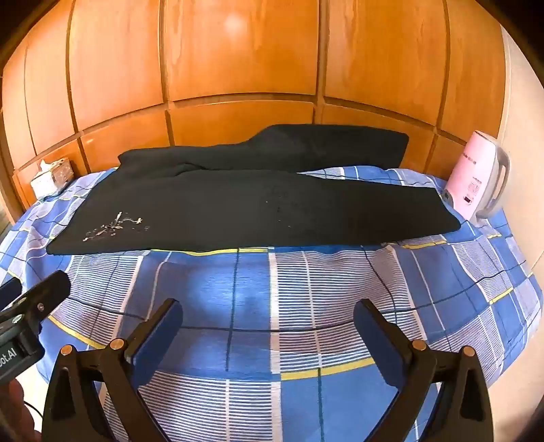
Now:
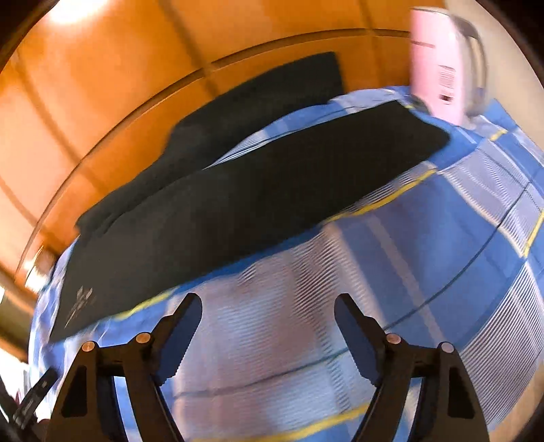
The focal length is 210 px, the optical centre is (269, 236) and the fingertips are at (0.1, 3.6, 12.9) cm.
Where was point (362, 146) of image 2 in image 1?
[409, 211]
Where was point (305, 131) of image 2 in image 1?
[373, 183]
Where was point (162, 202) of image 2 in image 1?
[254, 180]
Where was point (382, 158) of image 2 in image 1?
[419, 223]
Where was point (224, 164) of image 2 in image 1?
[316, 179]
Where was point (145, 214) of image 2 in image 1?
[233, 182]
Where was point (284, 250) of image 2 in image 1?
[359, 250]
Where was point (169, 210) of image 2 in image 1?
[263, 189]
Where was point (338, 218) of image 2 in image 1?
[392, 244]
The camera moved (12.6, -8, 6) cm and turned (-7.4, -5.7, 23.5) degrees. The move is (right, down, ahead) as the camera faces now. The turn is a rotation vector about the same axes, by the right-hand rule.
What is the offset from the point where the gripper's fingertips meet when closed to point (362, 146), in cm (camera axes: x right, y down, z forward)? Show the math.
Match in image 1: (409, 211)
Lens distortion: too large to triangulate
Estimated depth ≈ 22.8 cm
Right of the camera ≈ 11.8 cm
Down from the camera ≈ -11.4 cm
From the fingertips = (right, down, depth) - fingertips = (11.8, -11.4, 22.8) - (0.1, 3.6, 12.9) = (11.7, -15.0, 9.9) cm
Between the fingers? no
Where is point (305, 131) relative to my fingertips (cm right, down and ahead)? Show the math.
Match in image 1: (373, 183)
Lens distortion: too large to triangulate
Estimated depth ≈ 27.4 cm
Right of the camera ≈ 5.2 cm
Down from the camera ≈ -15.3 cm
From the fingertips = (right, down, depth) - fingertips = (5.2, -15.3, 27.4) - (0.1, 3.6, 12.9) = (5.1, -18.9, 14.5) cm
Between the fingers? no
